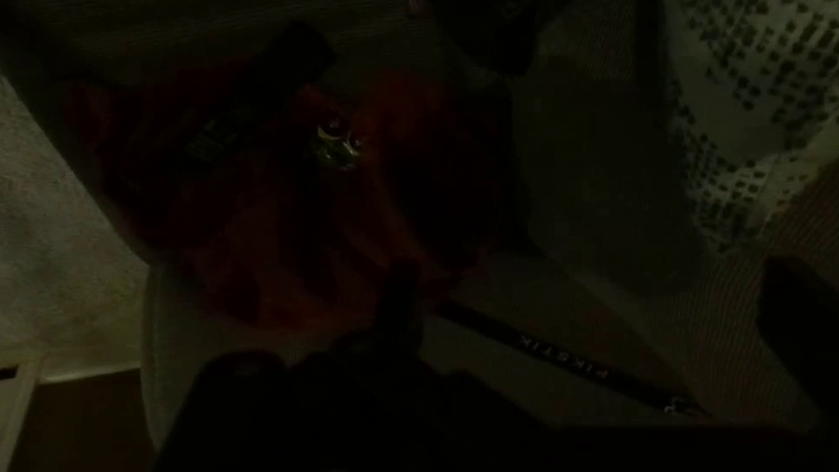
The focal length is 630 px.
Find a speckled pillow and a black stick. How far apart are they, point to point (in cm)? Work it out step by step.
Speckled pillow: at (791, 55), depth ~ 23.5 cm
Black stick: at (558, 354), depth ~ 83.6 cm
Offset in the image plane ~ 25.2 cm
Depth offset = 83.6 - 23.5 = 60.1 cm
Distance = sqrt(offset in the image plane**2 + depth offset**2) = sqrt(25.2**2 + 60.1**2) = 65.2 cm
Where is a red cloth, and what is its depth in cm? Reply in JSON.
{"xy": [281, 220], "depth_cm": 77.0}
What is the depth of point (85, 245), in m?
1.420
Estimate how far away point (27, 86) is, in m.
0.704
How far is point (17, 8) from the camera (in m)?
0.630
